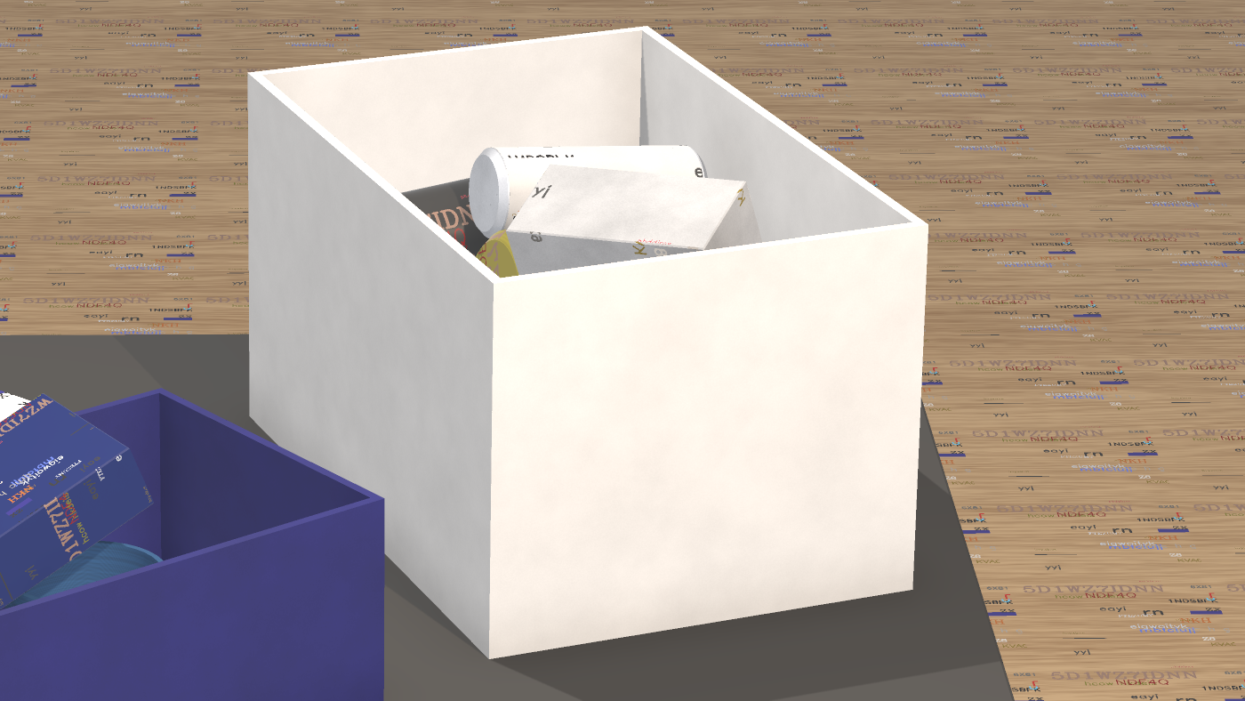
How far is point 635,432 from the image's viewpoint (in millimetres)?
2928

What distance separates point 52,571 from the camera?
2790mm

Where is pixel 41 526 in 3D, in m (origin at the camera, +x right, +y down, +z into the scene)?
(-0.301, 0.091, 2.777)

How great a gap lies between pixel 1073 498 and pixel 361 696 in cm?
197.3

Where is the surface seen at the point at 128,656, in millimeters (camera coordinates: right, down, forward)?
(-254, 157, 2754)

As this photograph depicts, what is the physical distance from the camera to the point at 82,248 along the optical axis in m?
5.31

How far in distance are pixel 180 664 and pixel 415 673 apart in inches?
7.22

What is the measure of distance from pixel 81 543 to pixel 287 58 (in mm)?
3119

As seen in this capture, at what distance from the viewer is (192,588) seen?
9.084 ft

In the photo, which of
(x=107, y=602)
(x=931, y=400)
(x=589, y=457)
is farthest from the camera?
(x=931, y=400)

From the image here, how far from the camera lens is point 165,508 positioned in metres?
2.99

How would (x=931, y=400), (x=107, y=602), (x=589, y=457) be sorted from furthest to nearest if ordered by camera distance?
(x=931, y=400), (x=589, y=457), (x=107, y=602)

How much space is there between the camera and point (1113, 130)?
18.744ft

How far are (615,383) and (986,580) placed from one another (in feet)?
5.65

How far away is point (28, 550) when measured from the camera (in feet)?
9.11

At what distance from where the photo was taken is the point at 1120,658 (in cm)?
445.0

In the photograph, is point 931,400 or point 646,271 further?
point 931,400

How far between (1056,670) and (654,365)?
61.69 inches

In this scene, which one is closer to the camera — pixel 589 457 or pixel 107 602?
pixel 107 602

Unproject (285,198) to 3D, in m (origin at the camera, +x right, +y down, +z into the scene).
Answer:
(-0.198, -0.089, 3.151)

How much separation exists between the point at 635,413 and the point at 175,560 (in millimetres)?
299

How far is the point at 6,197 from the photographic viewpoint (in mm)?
5445
